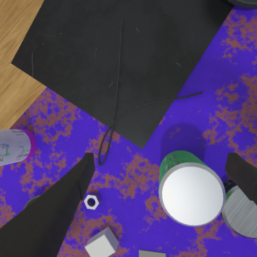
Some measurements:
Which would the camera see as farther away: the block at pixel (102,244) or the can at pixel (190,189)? block
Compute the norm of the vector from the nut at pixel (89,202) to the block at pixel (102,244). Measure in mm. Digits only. 75
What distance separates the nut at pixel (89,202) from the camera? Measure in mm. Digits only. 315
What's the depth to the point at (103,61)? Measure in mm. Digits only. 312
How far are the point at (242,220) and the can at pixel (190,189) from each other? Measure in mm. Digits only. 135
